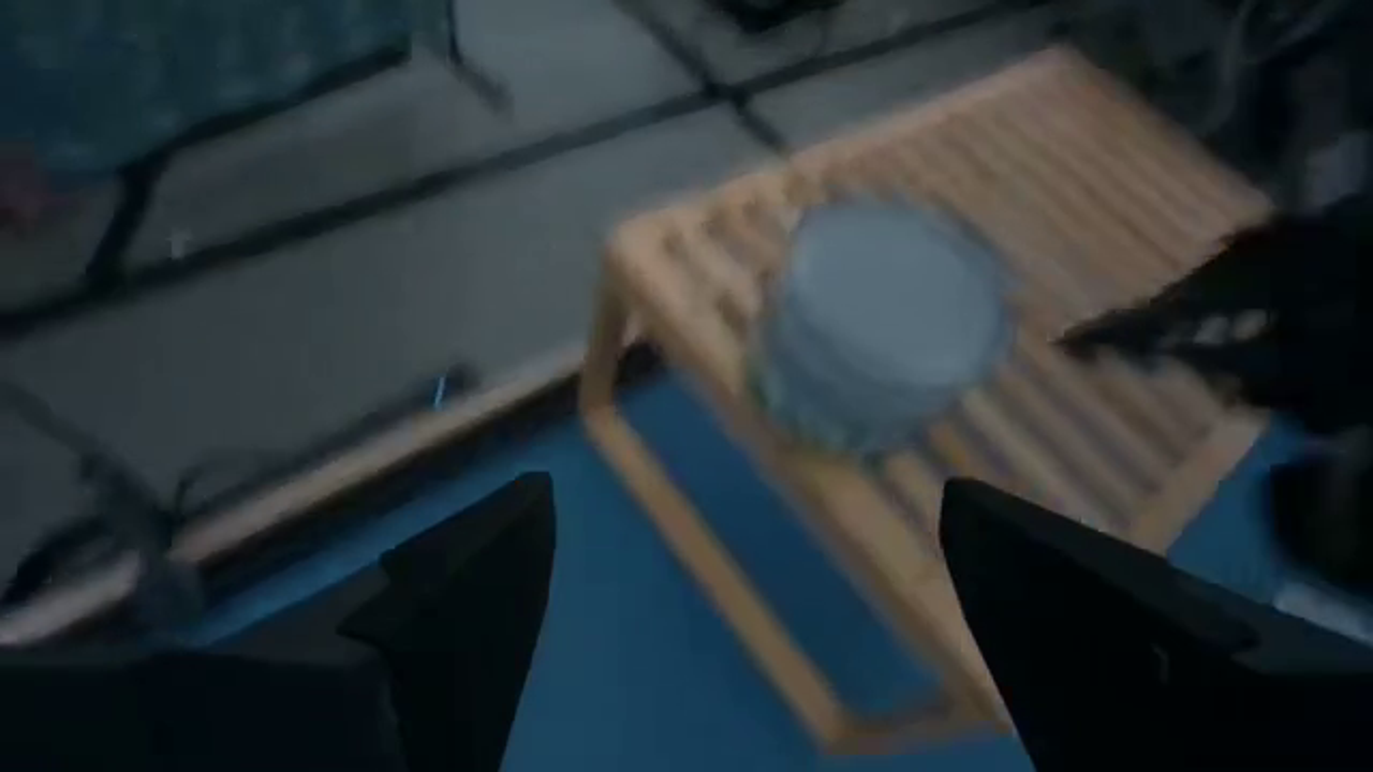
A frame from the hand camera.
(1) What's the minimum gripper opening that fits around the can?
A: 0.8 centimetres
B: 1.7 centimetres
C: 3.7 centimetres
D: 7.9 centimetres
Solution: D
(2) From this vantage point, how far off is the can?
A: 23.8 centimetres
B: 37.4 centimetres
C: 15.1 centimetres
D: 9.6 centimetres
Solution: A
